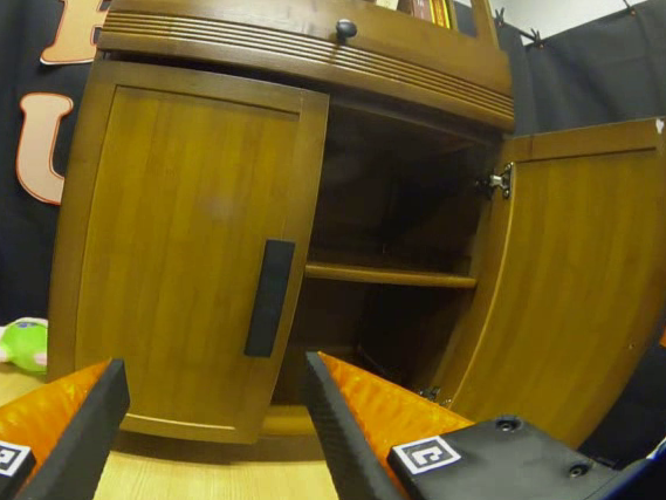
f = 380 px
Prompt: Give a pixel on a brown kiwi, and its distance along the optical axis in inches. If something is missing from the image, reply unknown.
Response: unknown

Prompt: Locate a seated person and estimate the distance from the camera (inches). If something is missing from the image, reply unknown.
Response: unknown

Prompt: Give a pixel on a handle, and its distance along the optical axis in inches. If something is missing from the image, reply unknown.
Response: <272, 299>, 15.3 inches

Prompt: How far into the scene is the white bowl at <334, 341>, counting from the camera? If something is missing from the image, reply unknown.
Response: unknown

